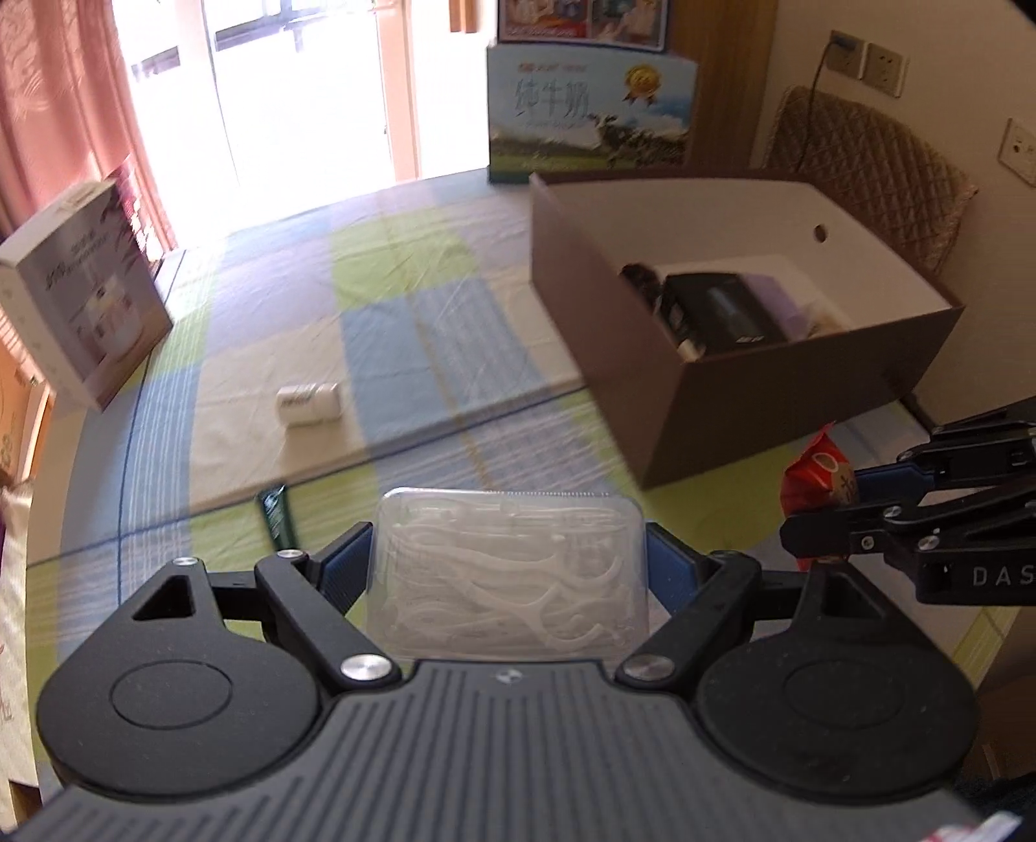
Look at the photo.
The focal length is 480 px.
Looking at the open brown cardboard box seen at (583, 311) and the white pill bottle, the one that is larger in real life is the open brown cardboard box.
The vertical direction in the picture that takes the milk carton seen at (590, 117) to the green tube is down.
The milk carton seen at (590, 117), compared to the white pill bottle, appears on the right side in the image.
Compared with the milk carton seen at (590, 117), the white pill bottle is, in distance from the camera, closer.
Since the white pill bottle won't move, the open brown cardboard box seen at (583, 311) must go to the left in the image to meet it.
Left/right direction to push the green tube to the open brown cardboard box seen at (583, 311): right.
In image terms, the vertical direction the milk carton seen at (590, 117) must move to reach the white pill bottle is down.
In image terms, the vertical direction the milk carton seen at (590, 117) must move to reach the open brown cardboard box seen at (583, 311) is down.
